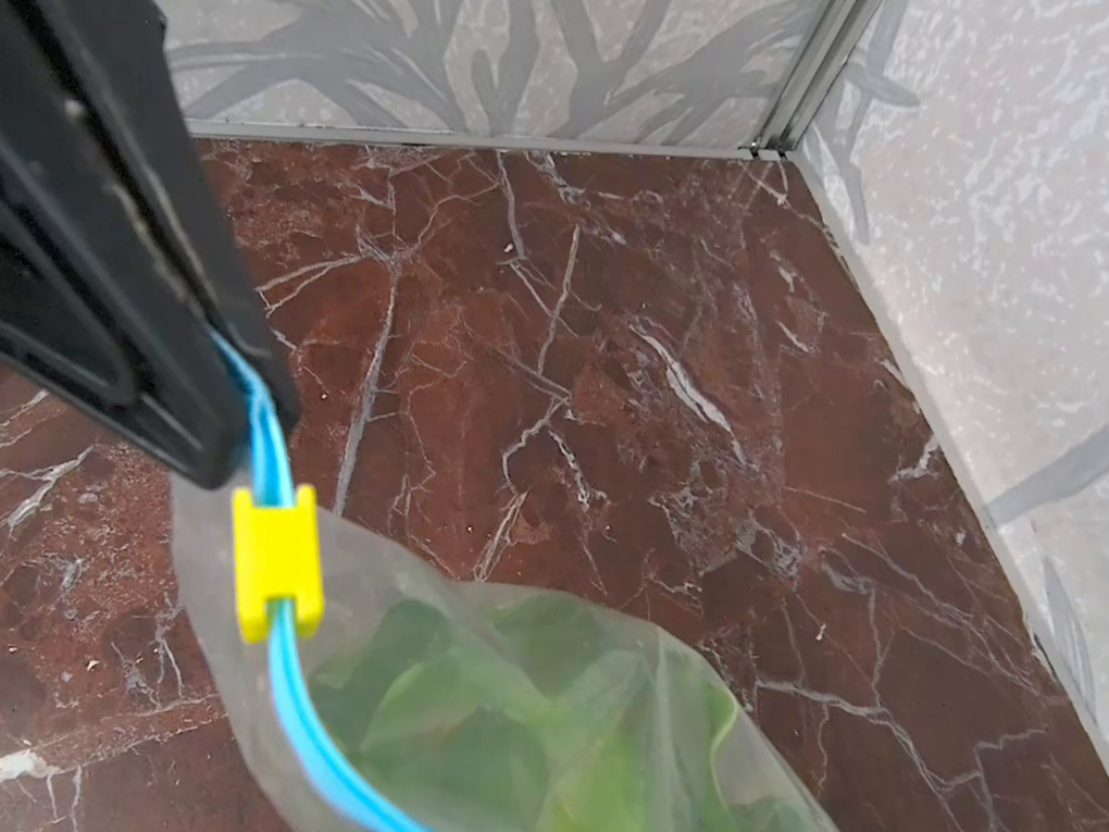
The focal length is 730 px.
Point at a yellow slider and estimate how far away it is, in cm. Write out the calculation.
Position in the image: (276, 562)
Edge pixels: (235, 566), (319, 560)
Size in pixels = √((319 - 235)² + (566 - 560)²) = 84 px
Actual size ≈ 1.0 cm
Depth = focal length × actual size / size in pixels = 730 × 1.0 / 84 = 8.7 cm
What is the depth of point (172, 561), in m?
0.375
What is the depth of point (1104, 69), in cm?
44.5
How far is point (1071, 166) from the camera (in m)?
0.470
